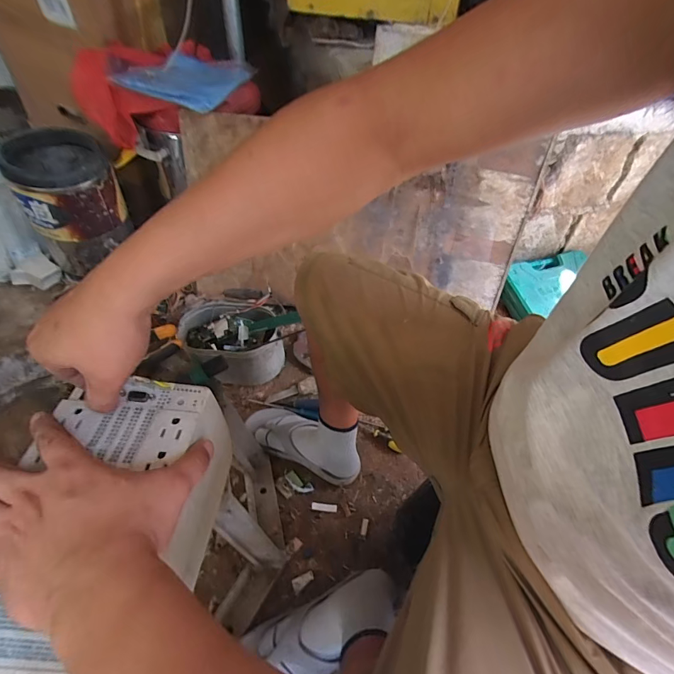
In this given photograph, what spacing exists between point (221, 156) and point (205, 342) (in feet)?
1.725

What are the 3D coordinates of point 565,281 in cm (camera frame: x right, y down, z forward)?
(72.4, -17.6, 113.4)

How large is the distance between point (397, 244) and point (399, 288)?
601 mm

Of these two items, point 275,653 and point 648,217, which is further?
point 275,653

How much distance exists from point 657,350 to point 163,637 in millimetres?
278

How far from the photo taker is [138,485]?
253 mm

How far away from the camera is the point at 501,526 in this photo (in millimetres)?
307

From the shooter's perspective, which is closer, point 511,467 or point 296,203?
point 296,203

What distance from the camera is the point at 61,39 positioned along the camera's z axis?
102.1 cm

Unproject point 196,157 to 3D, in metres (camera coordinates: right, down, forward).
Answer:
(-0.379, -0.490, 1.019)

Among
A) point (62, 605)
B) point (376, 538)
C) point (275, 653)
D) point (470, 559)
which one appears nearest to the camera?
point (62, 605)

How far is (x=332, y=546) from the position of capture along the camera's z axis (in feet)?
2.362

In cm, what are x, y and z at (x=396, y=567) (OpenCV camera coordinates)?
(11.2, 42.9, 68.3)

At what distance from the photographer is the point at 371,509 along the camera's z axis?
769 millimetres

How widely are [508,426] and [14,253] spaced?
1.445 metres

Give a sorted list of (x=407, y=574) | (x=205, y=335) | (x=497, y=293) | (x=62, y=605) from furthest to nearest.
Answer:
1. (x=497, y=293)
2. (x=205, y=335)
3. (x=407, y=574)
4. (x=62, y=605)

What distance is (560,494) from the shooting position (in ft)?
0.761

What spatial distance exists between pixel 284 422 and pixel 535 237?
981mm

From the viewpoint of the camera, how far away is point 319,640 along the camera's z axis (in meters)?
0.574

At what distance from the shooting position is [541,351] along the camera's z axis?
0.303 meters

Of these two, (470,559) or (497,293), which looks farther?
(497,293)

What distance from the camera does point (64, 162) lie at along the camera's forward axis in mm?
1138

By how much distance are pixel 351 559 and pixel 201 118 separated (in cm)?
108.2
